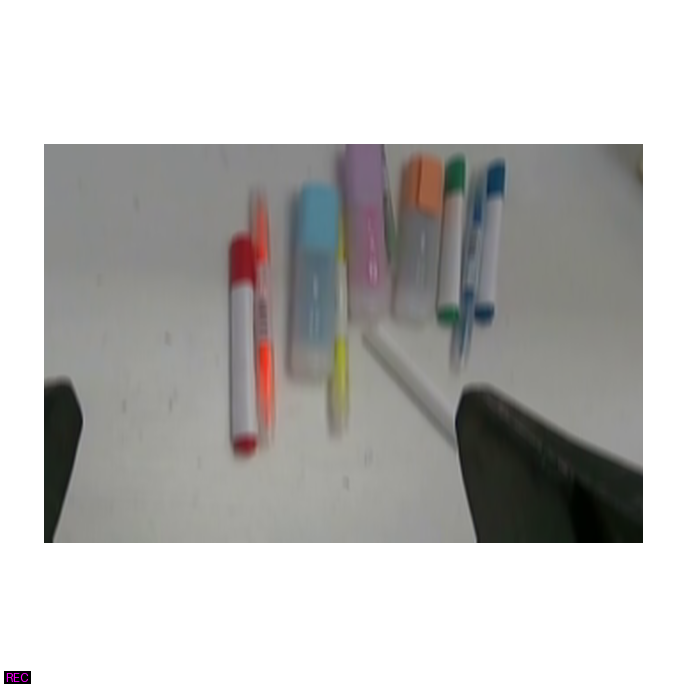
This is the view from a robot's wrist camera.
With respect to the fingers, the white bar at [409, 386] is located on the right.
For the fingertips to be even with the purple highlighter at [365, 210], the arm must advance 23.9 centimeters.
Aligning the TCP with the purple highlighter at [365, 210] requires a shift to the right.
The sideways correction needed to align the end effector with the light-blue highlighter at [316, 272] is 1.9 centimeters to the right.
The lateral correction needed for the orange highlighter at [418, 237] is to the right.
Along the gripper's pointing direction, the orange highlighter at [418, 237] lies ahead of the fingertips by 23.3 centimeters.
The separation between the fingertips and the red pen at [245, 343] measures 22.7 centimeters.
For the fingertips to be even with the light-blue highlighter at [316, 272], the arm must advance 19.5 centimeters.
